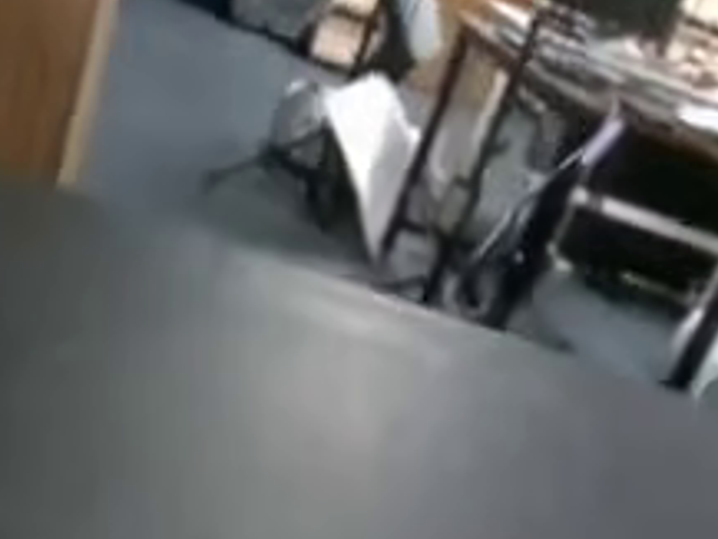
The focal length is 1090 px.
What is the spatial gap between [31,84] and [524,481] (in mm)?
749

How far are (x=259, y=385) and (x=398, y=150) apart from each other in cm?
309.7

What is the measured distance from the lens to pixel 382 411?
47.3 cm

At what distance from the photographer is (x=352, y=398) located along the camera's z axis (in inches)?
18.73

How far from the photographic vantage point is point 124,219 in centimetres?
56.2

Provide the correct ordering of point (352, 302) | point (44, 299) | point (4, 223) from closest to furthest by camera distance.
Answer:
point (44, 299), point (4, 223), point (352, 302)

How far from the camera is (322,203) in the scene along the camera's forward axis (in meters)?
3.67

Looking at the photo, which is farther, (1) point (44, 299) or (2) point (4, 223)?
(2) point (4, 223)

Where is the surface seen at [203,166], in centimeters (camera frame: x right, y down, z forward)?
(-52.1, -33.4, 364.6)

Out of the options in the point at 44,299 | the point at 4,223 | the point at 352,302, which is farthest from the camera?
the point at 352,302

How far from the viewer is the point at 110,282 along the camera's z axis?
19.32 inches

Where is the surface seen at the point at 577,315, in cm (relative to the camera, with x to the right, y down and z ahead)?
(71.6, 15.9, 361.5)

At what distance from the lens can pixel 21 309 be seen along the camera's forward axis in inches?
17.16

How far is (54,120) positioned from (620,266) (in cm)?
341.3

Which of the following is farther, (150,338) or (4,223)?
(4,223)

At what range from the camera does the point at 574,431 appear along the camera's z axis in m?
0.53

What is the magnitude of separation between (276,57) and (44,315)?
18.410ft

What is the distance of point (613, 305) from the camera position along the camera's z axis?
3.89 m

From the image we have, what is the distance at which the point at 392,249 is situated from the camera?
3.36 meters

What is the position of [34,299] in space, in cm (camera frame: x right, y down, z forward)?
(-13.6, 1.3, 45.0)

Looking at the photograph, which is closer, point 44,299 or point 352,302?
point 44,299

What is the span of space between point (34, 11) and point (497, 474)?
30.40 inches

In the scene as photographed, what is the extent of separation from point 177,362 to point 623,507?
0.672 ft
